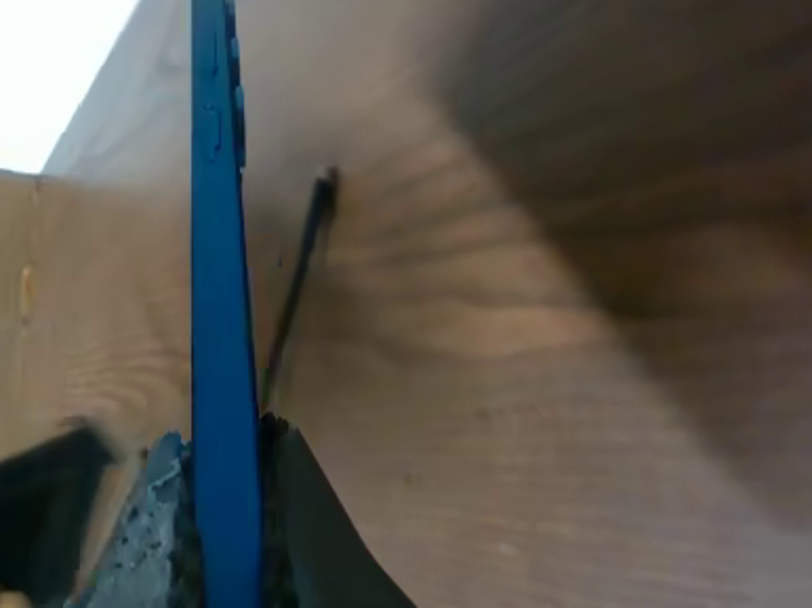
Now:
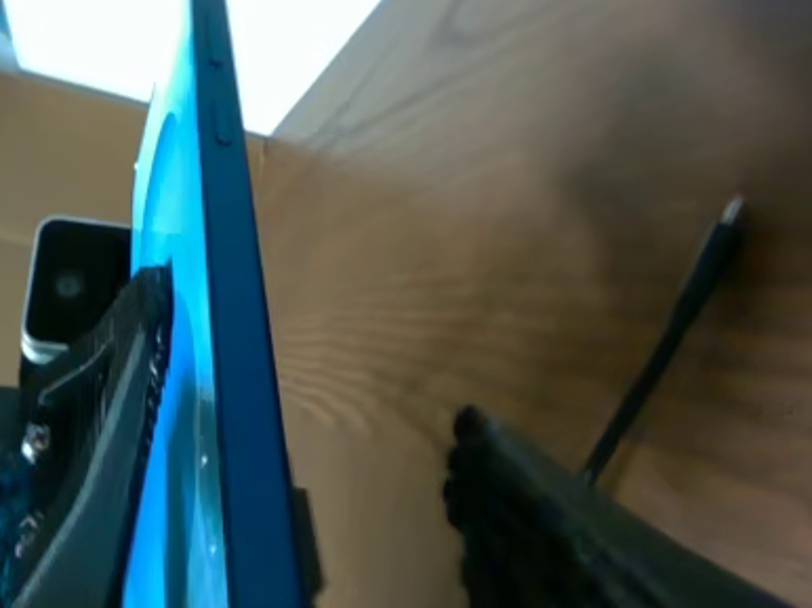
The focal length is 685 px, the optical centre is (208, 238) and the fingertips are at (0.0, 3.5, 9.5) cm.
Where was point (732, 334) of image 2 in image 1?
[332, 250]
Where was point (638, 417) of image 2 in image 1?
[299, 323]
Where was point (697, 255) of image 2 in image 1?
[307, 205]
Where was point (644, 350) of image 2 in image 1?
[295, 277]
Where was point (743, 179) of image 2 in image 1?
[328, 151]
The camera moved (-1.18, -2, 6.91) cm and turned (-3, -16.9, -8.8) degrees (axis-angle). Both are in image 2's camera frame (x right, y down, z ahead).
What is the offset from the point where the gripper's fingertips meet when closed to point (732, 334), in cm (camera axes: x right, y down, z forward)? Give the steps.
Match in image 1: (332, 250)
Lens distortion: small
With the camera's turn undone = (332, 250) rotated by (3, 16.9, 8.8) degrees = (558, 251)
Parallax in x = 558 - 732 = -174 px
Pixels from centre = 558 - 208 = 350 px
Depth = (focal length * move right - pixels from centre * move ahead) / parallax = (685 * (-1.18) - 350 * 6.91) / (-174) = (-808.3 - 2418.5) / (-174) = -3226.8 / (-174) = 18.5 cm
Right of the camera ~ 14.3 cm
Down from the camera ~ 2.6 cm
From the fingertips = (right, down, depth) - fingertips = (14.3, 2.6, 18.5) - (0.0, 3.5, 9.5) = (14.3, -0.9, 9.0) cm
Between the fingers? no
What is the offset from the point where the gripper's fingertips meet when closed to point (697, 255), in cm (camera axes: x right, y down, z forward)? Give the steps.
Match in image 1: (307, 205)
Lens distortion: small
With the camera's turn undone = (307, 205) rotated by (3, 16.9, 8.8) degrees = (537, 198)
Parallax in x = 537 - 697 = -160 px
Pixels from centre = 537 - 208 = 329 px
Depth = (focal length * move right - pixels from centre * move ahead) / parallax = (685 * (-1.18) - 329 * 6.91) / (-160) = (-808.3 - 2273.39) / (-160) = -3081.69 / (-160) = 19.3 cm
Right of the camera ~ 14.0 cm
Down from the camera ~ 0.5 cm
From the fingertips = (right, down, depth) - fingertips = (14.0, 0.5, 19.3) - (0.0, 3.5, 9.5) = (14.0, -3.0, 9.8) cm
Between the fingers? no
